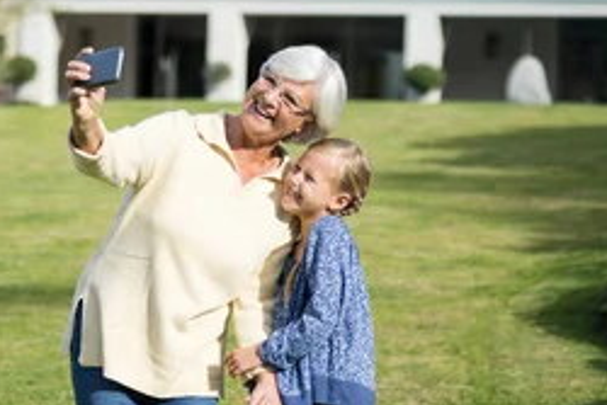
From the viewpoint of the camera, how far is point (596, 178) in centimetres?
1797

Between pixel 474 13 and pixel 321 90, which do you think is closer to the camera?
pixel 321 90

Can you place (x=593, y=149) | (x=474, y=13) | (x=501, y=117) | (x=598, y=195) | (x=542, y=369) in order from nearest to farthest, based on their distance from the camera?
(x=542, y=369) → (x=598, y=195) → (x=593, y=149) → (x=501, y=117) → (x=474, y=13)

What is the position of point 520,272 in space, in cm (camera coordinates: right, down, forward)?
(163, 53, 1203)

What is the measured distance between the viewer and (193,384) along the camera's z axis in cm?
452

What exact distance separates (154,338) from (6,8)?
1179 inches

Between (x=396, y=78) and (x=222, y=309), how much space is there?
103ft

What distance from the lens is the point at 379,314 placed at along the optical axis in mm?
10519

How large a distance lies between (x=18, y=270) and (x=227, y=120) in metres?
7.80

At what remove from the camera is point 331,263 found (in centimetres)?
448

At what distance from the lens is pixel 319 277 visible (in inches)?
176

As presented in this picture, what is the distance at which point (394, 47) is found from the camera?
36.7 m

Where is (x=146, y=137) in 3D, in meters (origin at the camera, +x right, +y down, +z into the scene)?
(-0.44, -0.18, 4.46)

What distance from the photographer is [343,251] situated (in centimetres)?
451

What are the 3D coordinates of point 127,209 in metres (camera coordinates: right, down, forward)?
(-0.51, 0.02, 4.54)

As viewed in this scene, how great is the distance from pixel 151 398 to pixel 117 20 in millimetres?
33772

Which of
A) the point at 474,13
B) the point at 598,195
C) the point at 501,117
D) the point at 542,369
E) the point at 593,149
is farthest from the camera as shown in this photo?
the point at 474,13

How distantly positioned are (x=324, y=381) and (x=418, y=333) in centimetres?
552

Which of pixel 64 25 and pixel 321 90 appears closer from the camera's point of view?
pixel 321 90

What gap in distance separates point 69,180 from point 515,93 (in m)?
14.1

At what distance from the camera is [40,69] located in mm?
34905

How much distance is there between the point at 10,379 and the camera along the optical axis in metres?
8.58

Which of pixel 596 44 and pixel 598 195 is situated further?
pixel 596 44
